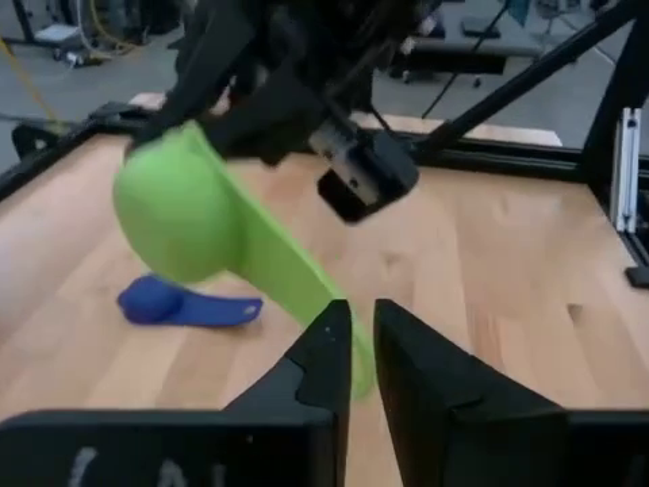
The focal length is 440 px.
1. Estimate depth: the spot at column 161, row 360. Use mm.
343 mm
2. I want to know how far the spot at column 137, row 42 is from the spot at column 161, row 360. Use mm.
4770 mm
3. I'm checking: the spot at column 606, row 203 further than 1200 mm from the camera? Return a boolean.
false
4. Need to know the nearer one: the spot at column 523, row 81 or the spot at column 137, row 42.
the spot at column 523, row 81
